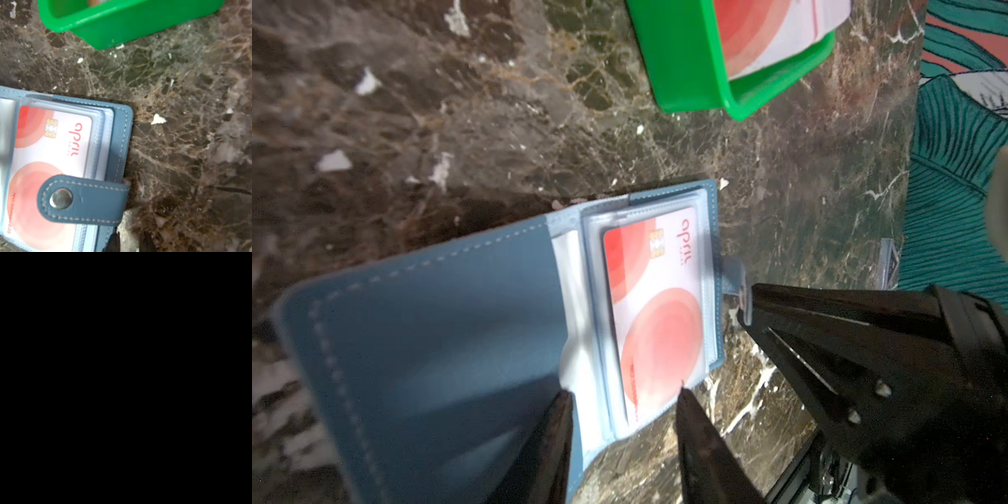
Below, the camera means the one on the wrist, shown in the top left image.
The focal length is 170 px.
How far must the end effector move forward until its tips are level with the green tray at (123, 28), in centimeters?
4.5 cm
